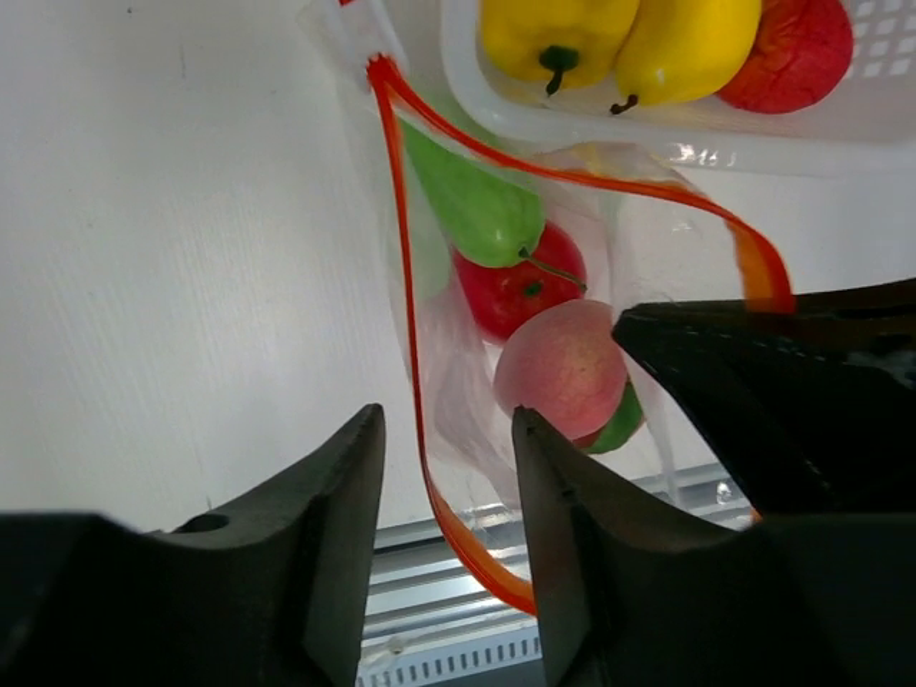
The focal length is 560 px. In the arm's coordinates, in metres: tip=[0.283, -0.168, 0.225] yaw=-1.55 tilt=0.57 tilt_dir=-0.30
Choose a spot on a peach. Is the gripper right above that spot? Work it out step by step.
Peach: pixel (561, 368)
Spot straight below the gripper: (388, 268)
Gap right in the image: about 0.063 m
Gap up in the image: about -0.018 m
Image right, in the arm's axes = (cos(yaw), sin(yaw)) = (cos(-1.55), sin(-1.55)) = (0.021, -1.000)
Image up, in the arm's axes = (-sin(yaw), cos(yaw)) = (1.000, 0.021)
Move = gap right * image right + gap up * image up = 0.063 * (0.021, -1.000) + (-0.018) * (1.000, 0.021) = (-0.017, -0.063) m
New position = tip + move = (0.283, -0.168) + (-0.017, -0.063) = (0.266, -0.231) m
Length of the move = sqrt((-0.017)^2 + (-0.063)^2) = 0.065 m
Lined up (within 0.02 m)? 0.065 >= 0.02, so no
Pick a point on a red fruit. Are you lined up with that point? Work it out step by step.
Red fruit: pixel (799, 57)
Spot straight below the gripper: (388, 268)
Gap right in the image: about 0.203 m
Gap up in the image: about 0.118 m
Image right, in the arm's axes = (cos(yaw), sin(yaw)) = (cos(-1.55), sin(-1.55)) = (0.021, -1.000)
Image up, in the arm's axes = (-sin(yaw), cos(yaw)) = (1.000, 0.021)
Move = gap right * image right + gap up * image up = 0.203 * (0.021, -1.000) + 0.118 * (1.000, 0.021) = (0.122, -0.201) m
New position = tip + move = (0.283, -0.168) + (0.122, -0.201) = (0.405, -0.369) m
Length of the move = sqrt(0.122^2 + (-0.201)^2) = 0.235 m
Lined up (within 0.02 m)? 0.235 >= 0.02, so no
